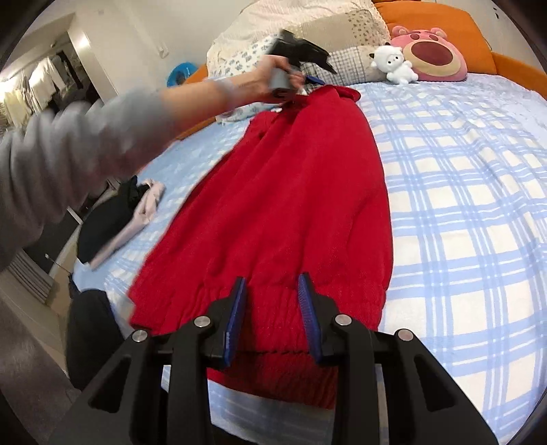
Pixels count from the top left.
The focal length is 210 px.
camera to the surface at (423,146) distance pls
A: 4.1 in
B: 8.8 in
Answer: B: 8.8 in
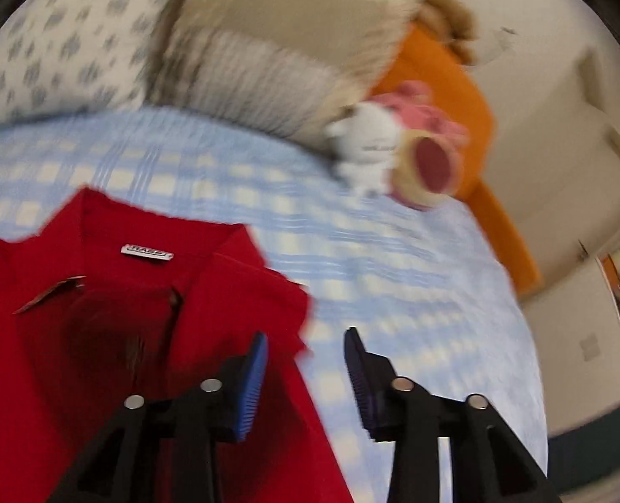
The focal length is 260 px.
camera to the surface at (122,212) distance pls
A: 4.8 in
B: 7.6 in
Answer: B: 7.6 in
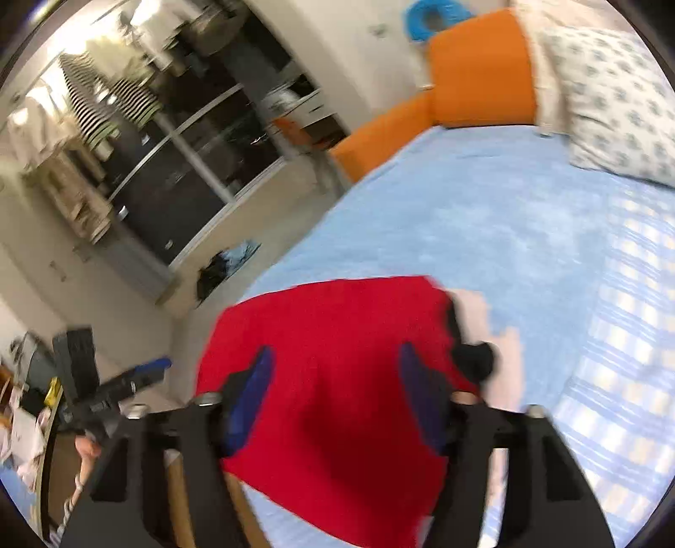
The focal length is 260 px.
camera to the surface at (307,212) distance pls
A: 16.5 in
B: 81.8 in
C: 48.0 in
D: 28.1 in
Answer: B: 81.8 in
